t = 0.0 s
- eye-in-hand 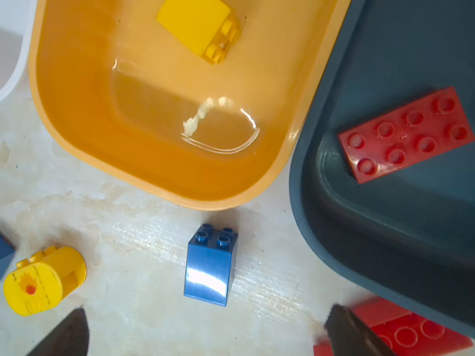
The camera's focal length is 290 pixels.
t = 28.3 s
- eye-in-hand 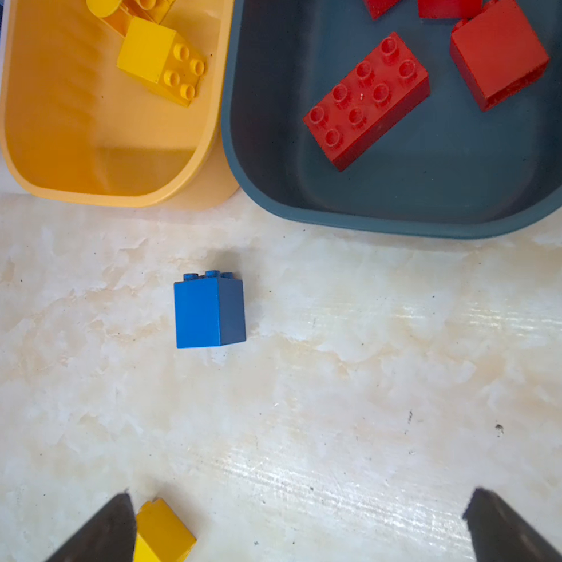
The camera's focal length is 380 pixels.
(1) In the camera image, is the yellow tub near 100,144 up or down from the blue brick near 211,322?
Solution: up
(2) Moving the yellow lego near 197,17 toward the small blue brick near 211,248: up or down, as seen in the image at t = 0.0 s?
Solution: down
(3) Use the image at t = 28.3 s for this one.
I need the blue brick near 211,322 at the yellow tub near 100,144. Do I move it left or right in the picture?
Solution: left
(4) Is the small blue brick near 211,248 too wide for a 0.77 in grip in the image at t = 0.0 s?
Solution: yep
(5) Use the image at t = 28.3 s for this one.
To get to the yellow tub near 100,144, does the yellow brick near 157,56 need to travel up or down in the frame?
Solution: down
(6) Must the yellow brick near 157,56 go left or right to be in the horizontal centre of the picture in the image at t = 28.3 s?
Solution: right
